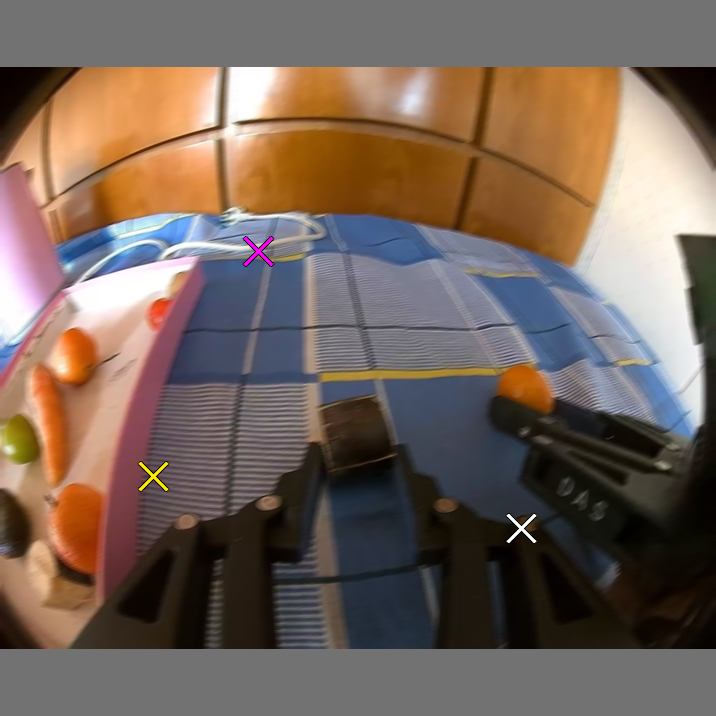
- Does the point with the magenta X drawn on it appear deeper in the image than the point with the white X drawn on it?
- yes
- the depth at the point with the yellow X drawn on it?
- 10.1 cm
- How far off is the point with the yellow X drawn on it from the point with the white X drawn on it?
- 15.2 cm
